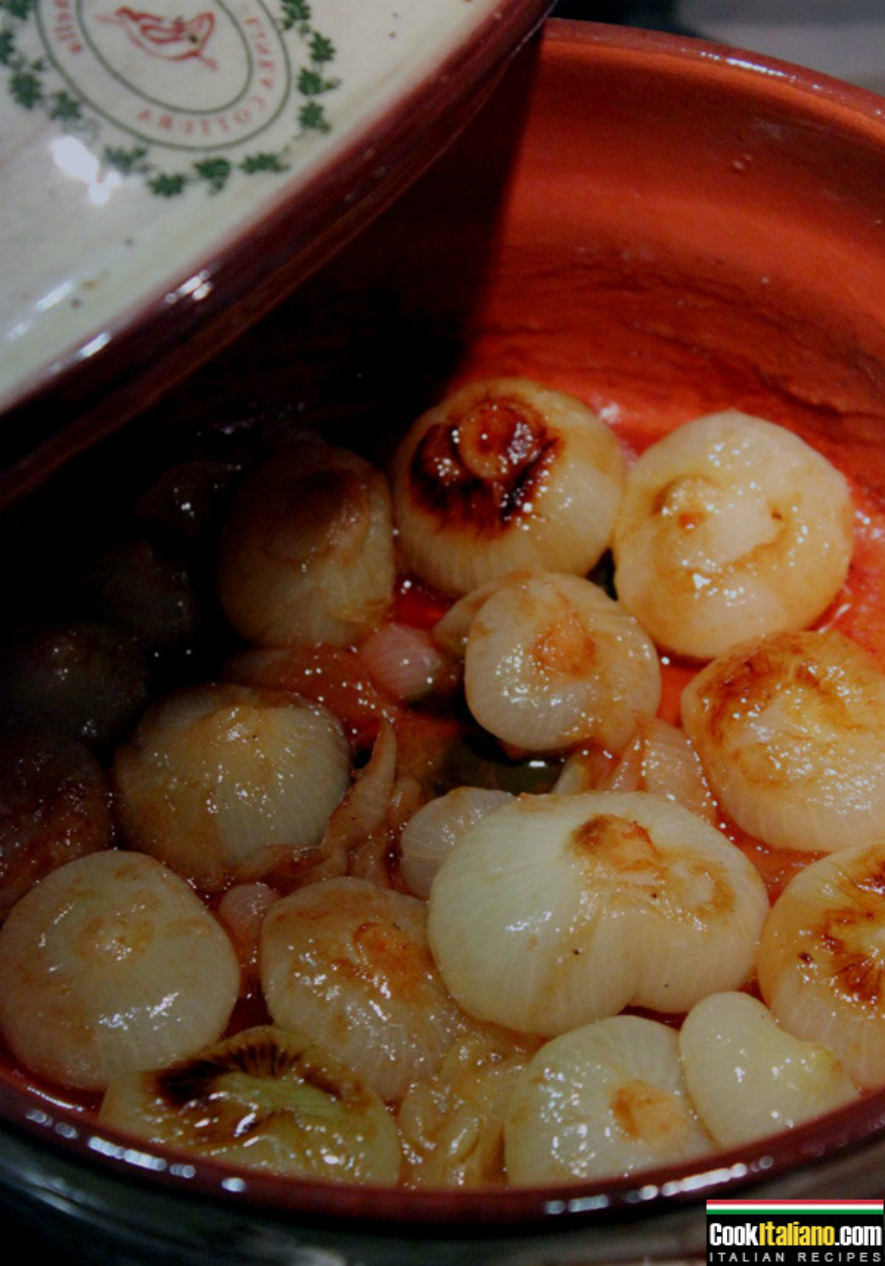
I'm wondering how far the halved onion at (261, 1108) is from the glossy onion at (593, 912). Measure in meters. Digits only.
0.067
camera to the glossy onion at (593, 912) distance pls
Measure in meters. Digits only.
0.343
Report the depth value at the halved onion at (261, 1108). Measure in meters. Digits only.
0.321
